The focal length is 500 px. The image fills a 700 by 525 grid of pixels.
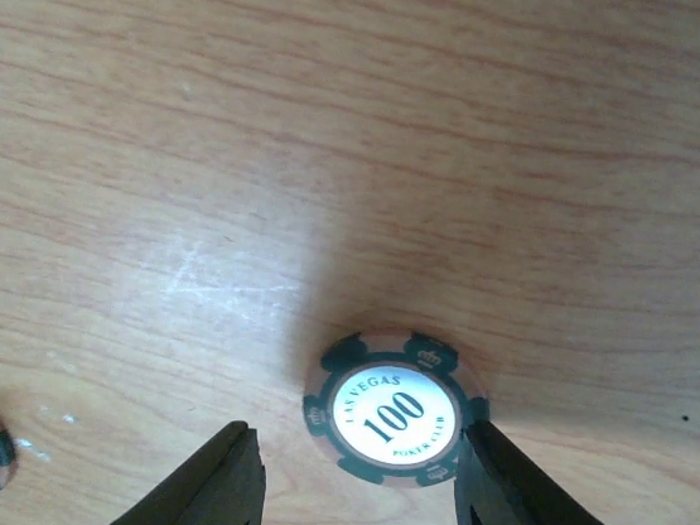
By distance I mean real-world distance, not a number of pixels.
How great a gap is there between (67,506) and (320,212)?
0.397ft

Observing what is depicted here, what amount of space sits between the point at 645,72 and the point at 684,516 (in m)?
0.09

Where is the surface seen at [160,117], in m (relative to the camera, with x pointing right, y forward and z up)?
(-0.036, 0.093, 0.027)

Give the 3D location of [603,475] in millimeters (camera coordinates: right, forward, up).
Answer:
(54, 103, -45)

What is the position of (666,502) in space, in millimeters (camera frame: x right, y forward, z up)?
(67, 103, -51)

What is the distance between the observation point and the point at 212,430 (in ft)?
0.39

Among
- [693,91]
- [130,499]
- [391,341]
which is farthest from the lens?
[130,499]

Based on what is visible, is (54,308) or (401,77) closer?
(401,77)

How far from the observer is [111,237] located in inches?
4.13

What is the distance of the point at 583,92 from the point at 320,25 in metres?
0.04

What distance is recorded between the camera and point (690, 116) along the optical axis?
0.08 metres

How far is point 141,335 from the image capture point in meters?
0.11

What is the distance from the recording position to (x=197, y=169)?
95 millimetres

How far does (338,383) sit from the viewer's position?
0.10 m

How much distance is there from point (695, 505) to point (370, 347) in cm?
7.7

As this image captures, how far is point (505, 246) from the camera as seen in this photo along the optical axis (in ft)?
0.29

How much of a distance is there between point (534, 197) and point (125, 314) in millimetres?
90

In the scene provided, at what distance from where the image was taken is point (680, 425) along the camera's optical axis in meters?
0.10

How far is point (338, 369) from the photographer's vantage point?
10.1 centimetres

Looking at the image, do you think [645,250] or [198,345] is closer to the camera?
[645,250]

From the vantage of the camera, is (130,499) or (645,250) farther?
(130,499)

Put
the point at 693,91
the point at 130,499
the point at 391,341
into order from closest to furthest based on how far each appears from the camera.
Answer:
the point at 693,91 → the point at 391,341 → the point at 130,499

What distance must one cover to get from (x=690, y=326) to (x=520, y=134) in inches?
1.86
